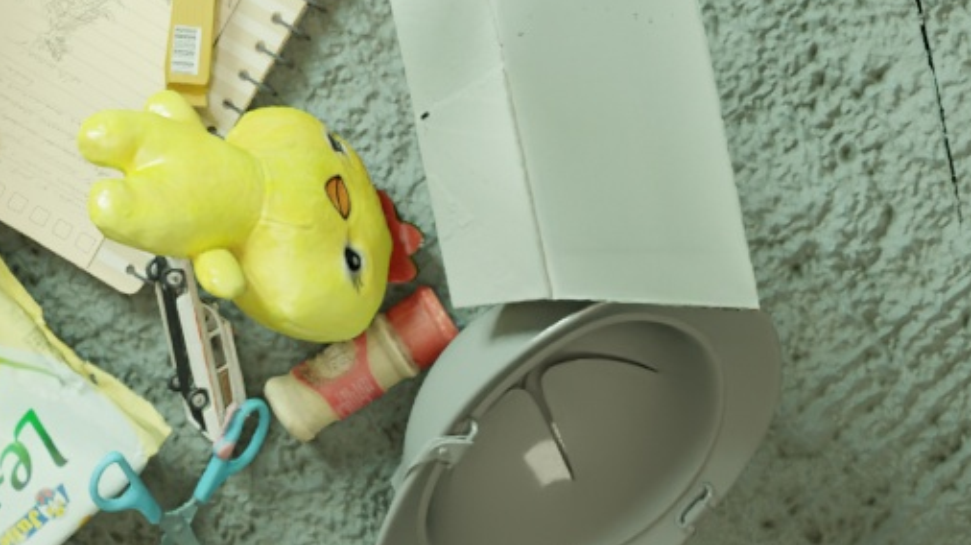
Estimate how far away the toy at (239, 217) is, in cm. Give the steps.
Endpoints: (83, 120), (386, 292)
True size ≈ 17.9 cm
Size in pixels = sqrt((386 - 83)^2 + (292 - 120)^2) = 348 px
Focal length ≈ 1760 px
Distance from the camera = focal length * true size / size in pixels = 1760 * 17.9 / 348 = 90.5 cm
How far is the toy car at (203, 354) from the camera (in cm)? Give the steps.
Endpoints: (173, 260), (217, 451)
True size ≈ 10.6 cm
Size in pixels = sqrt((217 - 173)^2 + (451 - 260)^2) = 196 px
Distance from the camera = focal length * true size / size in pixels = 1760 * 10.6 / 196 = 95.2 cm
